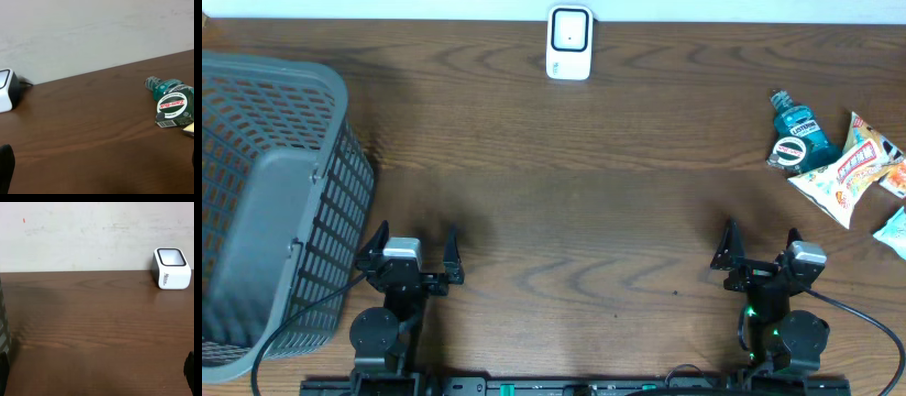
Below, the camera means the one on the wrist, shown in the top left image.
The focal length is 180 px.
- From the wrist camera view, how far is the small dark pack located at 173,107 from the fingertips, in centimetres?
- 25.3 cm
